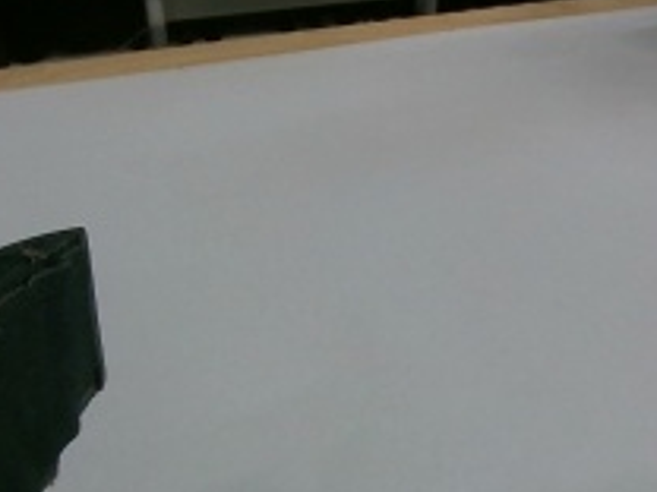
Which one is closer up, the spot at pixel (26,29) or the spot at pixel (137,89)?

The spot at pixel (137,89)

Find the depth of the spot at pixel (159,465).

19 cm

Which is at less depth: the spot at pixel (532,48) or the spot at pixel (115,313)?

The spot at pixel (115,313)

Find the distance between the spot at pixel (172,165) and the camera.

33 cm

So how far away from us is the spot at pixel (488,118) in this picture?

37 cm

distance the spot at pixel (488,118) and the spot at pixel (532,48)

13 cm

